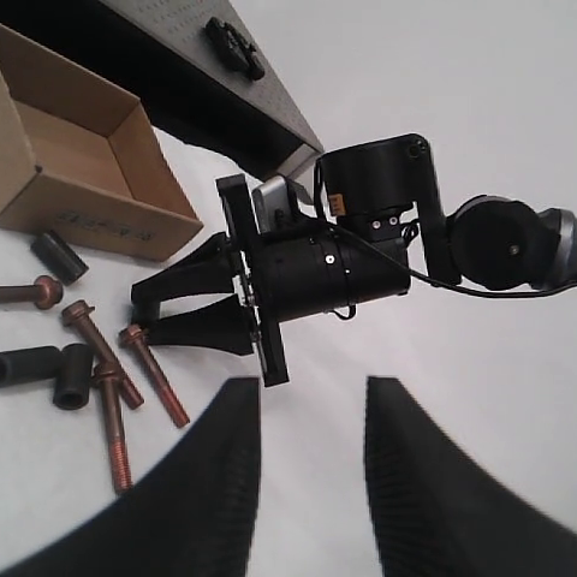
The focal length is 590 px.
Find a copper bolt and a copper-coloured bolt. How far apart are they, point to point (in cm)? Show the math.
Copper bolt: at (76, 315), depth ~ 35.5 cm
Copper-coloured bolt: at (131, 337), depth ~ 38.3 cm
Gap in the image plane ~ 3.0 cm
Depth gap = 38.3 - 35.5 = 2.8 cm
Distance = sqrt(gap in the image plane**2 + depth gap**2) = sqrt(3.0**2 + 2.8**2) = 4.1 cm
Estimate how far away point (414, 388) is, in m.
0.783
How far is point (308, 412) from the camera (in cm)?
53.0
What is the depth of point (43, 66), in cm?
45.1
